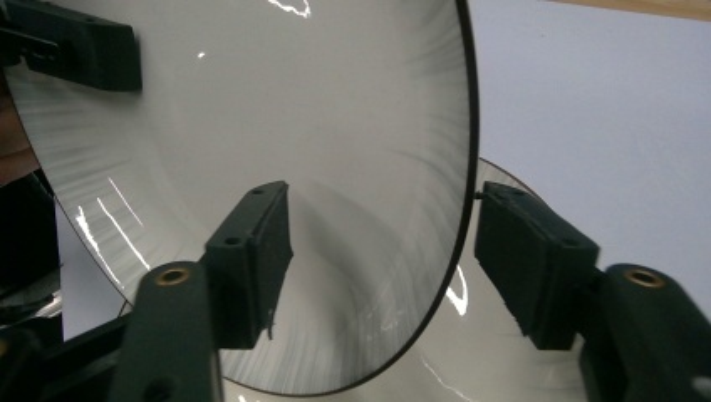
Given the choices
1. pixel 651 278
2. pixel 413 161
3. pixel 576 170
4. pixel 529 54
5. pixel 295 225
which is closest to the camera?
pixel 651 278

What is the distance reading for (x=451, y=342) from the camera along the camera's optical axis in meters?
0.141

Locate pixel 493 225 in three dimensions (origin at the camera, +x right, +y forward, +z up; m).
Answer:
(0.033, 0.085, -0.005)

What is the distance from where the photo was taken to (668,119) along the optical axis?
0.220m

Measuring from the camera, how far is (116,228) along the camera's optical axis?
5.82 inches

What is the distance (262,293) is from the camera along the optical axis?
0.078 metres

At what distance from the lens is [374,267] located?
0.102 metres

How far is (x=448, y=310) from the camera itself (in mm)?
149

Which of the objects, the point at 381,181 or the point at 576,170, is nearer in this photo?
the point at 381,181

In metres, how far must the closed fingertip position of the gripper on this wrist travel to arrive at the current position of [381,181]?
0.019

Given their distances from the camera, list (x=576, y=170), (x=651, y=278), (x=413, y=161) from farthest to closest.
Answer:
(x=576, y=170)
(x=413, y=161)
(x=651, y=278)

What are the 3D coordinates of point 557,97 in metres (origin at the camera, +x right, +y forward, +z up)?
(0.145, 0.257, 0.074)

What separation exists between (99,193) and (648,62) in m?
0.355

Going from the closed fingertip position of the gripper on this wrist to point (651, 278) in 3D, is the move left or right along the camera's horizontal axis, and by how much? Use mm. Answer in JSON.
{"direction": "right", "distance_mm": 41}

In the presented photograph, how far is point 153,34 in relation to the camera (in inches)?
5.02

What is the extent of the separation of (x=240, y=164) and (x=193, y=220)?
0.109 feet

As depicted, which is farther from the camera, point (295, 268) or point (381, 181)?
point (295, 268)

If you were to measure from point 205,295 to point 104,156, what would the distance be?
0.115 m

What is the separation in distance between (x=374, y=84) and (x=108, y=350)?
0.268ft

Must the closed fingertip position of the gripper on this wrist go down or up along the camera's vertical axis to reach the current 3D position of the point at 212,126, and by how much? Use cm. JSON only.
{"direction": "up", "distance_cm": 3.5}

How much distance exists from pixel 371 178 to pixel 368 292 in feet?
0.105

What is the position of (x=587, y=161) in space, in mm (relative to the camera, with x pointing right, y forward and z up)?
(134, 208, 23)

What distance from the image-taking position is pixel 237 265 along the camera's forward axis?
0.235 feet

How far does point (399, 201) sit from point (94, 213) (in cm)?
12.8

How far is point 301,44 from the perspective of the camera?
0.340ft

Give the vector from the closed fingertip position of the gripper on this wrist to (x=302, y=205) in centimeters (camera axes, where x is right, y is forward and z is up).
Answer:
(-2.5, 0.4, 0.7)
